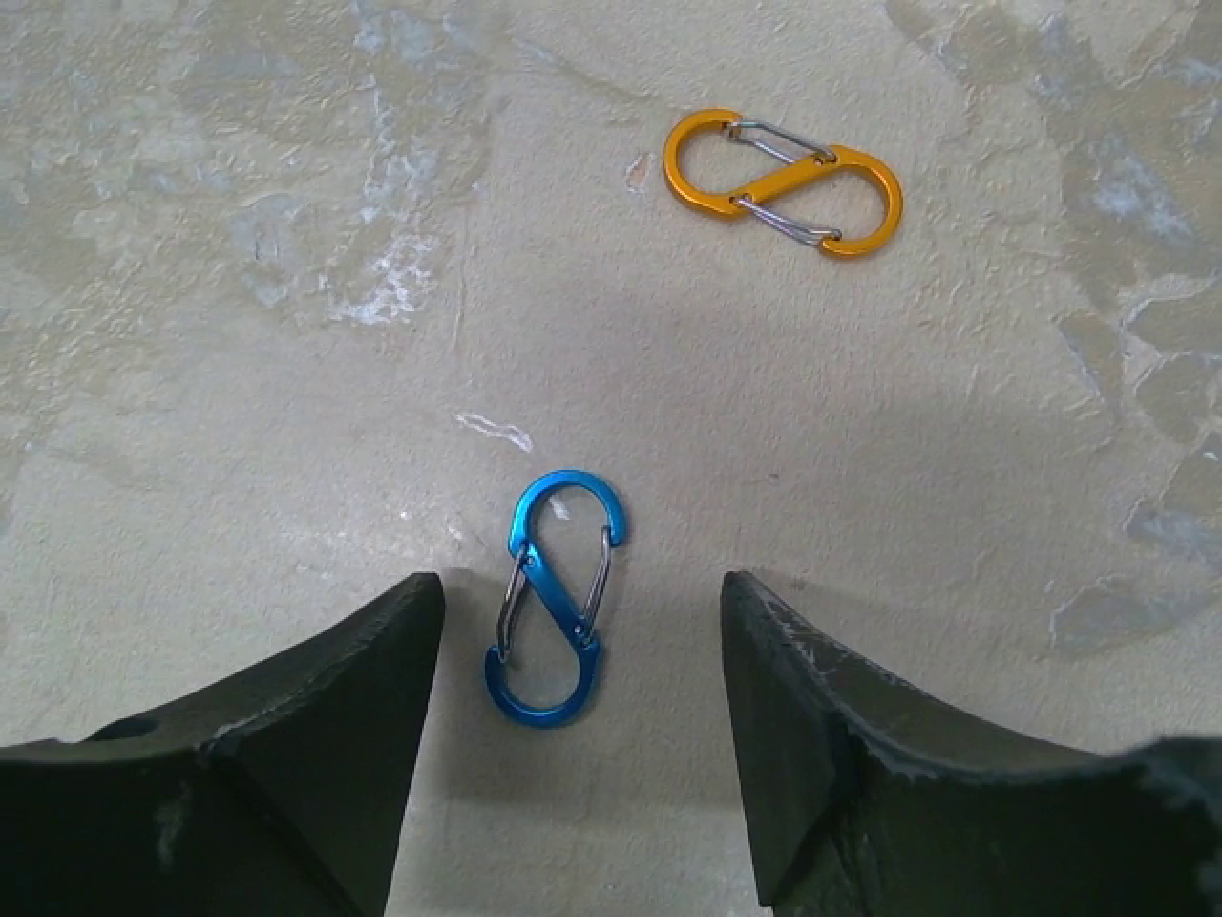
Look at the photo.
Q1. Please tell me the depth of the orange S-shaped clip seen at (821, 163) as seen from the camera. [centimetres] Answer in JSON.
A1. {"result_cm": 15.6}

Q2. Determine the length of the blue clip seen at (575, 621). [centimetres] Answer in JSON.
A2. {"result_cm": 5.2}

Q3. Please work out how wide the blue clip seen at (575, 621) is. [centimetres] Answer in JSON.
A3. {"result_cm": 1.9}

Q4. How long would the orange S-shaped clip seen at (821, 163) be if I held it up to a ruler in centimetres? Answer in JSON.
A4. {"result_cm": 5.0}

